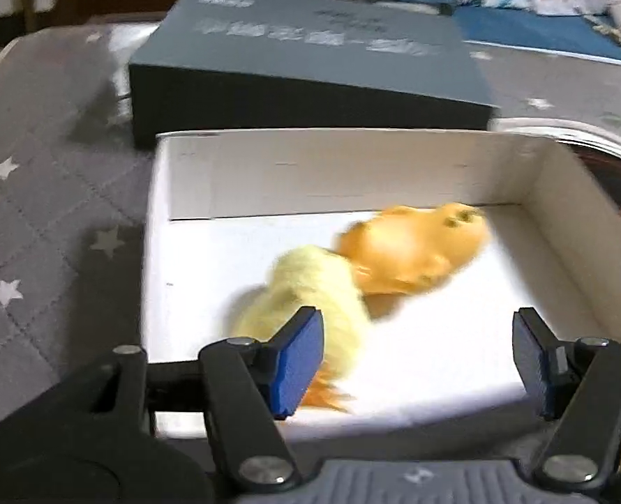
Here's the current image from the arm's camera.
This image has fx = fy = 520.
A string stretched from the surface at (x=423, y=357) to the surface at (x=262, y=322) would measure 3.8 inches.
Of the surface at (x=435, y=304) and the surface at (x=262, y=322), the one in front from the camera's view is the surface at (x=262, y=322).
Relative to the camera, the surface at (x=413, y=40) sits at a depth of 16.4 inches.
